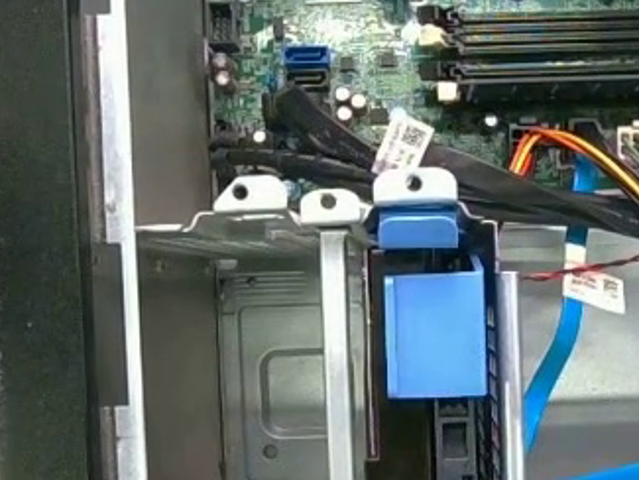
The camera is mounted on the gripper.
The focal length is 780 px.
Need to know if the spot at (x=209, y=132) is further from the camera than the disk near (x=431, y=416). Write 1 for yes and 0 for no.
1
